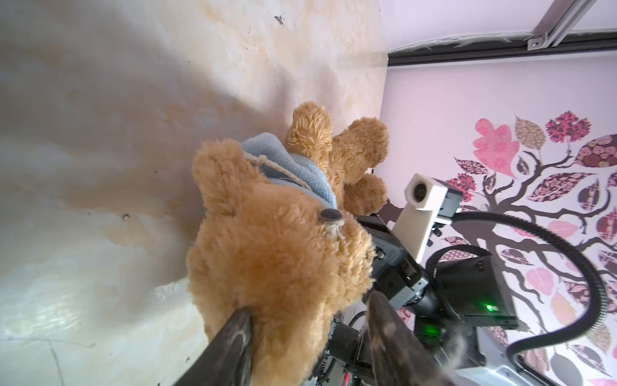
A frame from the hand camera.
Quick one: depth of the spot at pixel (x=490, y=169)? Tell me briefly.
Looks like 0.648 metres.

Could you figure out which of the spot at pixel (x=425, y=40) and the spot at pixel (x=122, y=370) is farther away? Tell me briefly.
The spot at pixel (x=425, y=40) is the more distant one.

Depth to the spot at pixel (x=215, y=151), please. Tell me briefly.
0.108 metres, roughly.

